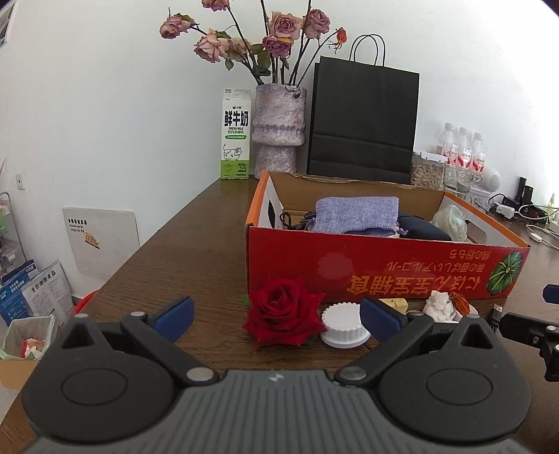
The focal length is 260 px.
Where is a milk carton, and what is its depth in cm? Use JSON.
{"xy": [237, 134], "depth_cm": 60.1}
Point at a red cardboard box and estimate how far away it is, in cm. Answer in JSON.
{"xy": [367, 276], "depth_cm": 21.0}
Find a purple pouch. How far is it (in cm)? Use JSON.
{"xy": [356, 213], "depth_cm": 26.5}
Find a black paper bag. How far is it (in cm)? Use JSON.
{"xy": [362, 119], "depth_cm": 54.9}
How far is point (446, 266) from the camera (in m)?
0.205
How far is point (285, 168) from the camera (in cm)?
62.2
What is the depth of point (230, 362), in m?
0.164
